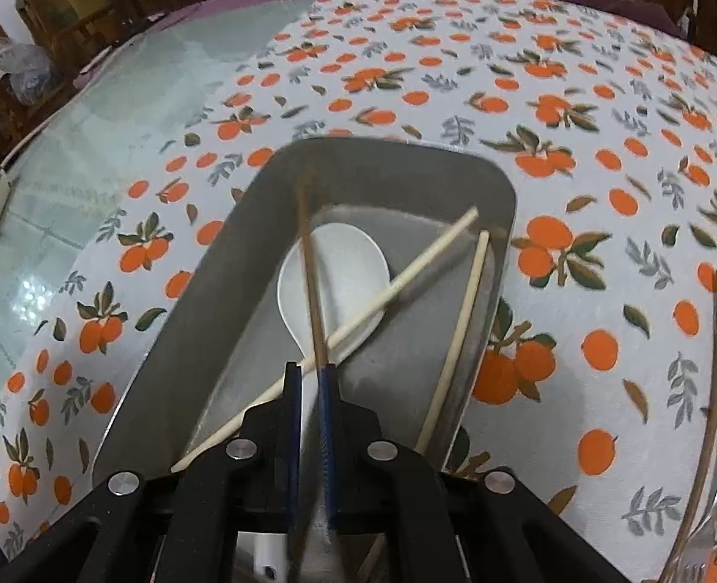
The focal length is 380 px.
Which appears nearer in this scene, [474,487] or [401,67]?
[474,487]

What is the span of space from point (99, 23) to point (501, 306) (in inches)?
73.51

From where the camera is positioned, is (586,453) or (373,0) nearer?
(586,453)

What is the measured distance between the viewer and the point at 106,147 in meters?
0.368

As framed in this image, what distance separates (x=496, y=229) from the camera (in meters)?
0.175

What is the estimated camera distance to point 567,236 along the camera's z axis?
0.621ft

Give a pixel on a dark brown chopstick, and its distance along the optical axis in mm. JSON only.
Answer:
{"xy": [312, 274], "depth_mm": 173}

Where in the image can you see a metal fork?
(697, 550)

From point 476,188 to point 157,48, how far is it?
2.325 feet

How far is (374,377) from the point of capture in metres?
0.171

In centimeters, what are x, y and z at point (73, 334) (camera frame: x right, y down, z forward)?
(-21.1, 3.4, 22.1)

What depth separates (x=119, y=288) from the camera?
0.762 ft

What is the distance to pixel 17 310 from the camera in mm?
260

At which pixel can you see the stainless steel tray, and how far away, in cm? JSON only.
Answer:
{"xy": [206, 266], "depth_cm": 15.7}

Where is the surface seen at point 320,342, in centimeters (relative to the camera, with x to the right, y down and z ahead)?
(-1.5, 2.1, 15.4)

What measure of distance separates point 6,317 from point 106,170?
0.199 m

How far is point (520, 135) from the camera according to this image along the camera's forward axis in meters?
0.233

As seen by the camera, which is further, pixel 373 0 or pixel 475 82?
pixel 373 0

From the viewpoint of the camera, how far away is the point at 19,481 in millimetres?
164

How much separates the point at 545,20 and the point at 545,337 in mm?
405

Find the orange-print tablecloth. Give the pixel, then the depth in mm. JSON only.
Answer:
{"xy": [434, 54], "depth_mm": 307}
